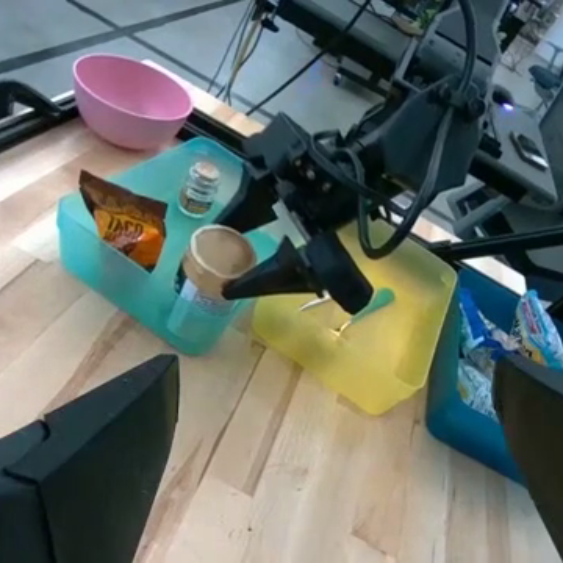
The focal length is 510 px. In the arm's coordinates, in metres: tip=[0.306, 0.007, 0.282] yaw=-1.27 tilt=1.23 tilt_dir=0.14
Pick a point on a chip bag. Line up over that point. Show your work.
Chip bag: pixel (124, 232)
Going straight down, the gripper lands: below the picture
Error right in the picture ≈ -0.077 m
Error up in the picture ≈ 0.298 m
Picture right, in the arm's axes = (cos(yaw), sin(yaw)) = (cos(-1.27), sin(-1.27)) = (0.296, -0.955)
Picture up, in the arm's axes = (-sin(yaw), cos(yaw)) = (0.955, 0.296)
Move = error right · picture right + error up · picture up = -0.077 · (0.296, -0.955) + 0.298 · (0.955, 0.296) = (0.262, 0.162) m
Target = tip + move = (0.306, 0.007) + (0.262, 0.162) = (0.568, 0.169) m
Length of the move = √(0.262² + 0.162²) = 0.308 m
Lined up before moving (within 0.02 m)? 0.308 ≥ 0.02, so no
